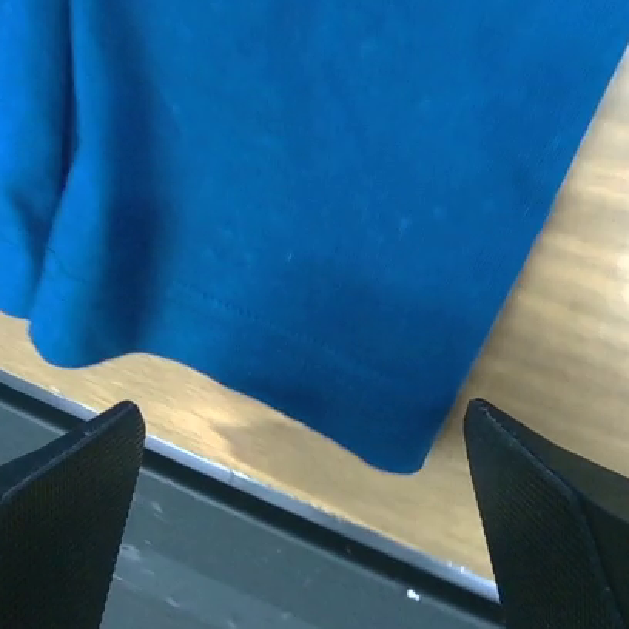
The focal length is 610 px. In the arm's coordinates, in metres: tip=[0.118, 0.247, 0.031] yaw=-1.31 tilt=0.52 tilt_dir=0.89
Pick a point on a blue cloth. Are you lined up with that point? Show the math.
Blue cloth: at (278, 178)
Where the gripper would land: (325, 379)
Offset right in the image ≈ -0.012 m
Offset up in the image ≈ 0.054 m
Image right, in the arm's axes = (cos(yaw), sin(yaw)) = (cos(-1.31), sin(-1.31)) = (0.258, -0.966)
Image up, in the arm's axes = (-sin(yaw), cos(yaw)) = (0.966, 0.258)
Move = offset right * image right + offset up * image up = -0.012 * (0.258, -0.966) + 0.054 * (0.966, 0.258) = (0.049, 0.026) m
Target = tip + move = (0.118, 0.247) + (0.049, 0.026) = (0.167, 0.273) m
Length of the move = sqrt(0.049^2 + 0.026^2) = 0.055 m
Lined up (within 0.02 m)? 0.055 >= 0.02, so no
